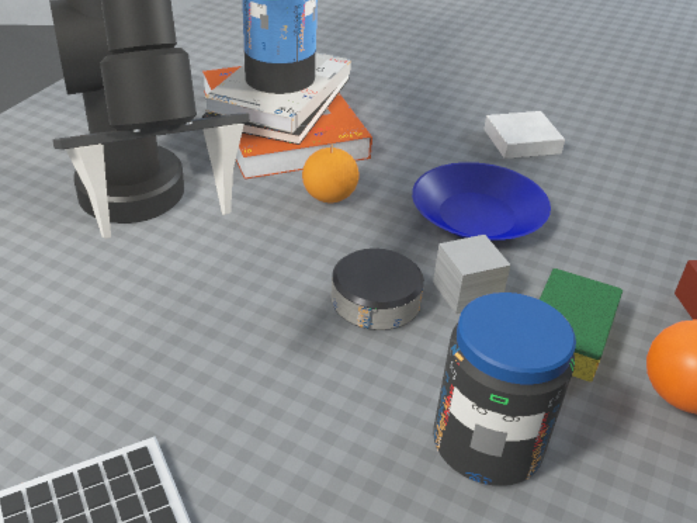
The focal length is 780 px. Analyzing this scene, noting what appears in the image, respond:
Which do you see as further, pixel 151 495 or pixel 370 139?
pixel 370 139

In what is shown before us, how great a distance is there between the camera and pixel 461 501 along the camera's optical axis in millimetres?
588

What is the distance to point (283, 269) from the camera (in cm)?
78.2

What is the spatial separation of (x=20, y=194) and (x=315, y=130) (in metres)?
0.354

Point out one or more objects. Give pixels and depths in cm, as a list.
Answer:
- plate (481,200): 88.5 cm
- jar (503,387): 53.1 cm
- block (470,270): 72.0 cm

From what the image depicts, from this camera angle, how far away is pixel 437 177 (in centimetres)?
89.1

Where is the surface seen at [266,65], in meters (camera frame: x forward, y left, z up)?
(0.915, 0.097, 0.232)

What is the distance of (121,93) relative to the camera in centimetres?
45.6

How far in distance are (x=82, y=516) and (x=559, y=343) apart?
0.351 m

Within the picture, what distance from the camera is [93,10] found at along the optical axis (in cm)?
70.5

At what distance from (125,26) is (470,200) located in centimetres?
51.4

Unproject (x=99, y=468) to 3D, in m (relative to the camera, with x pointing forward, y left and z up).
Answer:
(0.566, 0.185, -0.155)

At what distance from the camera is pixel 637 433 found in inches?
25.53

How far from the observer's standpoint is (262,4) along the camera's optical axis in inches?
34.24

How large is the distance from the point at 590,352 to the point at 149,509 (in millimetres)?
376

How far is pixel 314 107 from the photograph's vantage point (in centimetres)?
94.5
